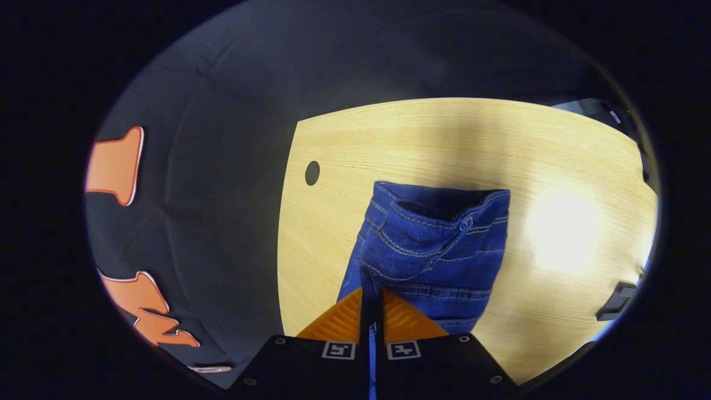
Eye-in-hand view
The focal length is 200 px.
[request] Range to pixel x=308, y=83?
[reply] Maybe 0.382 metres.
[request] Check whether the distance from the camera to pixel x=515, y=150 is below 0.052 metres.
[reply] No
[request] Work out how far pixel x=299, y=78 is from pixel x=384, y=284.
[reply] Around 0.492 metres.
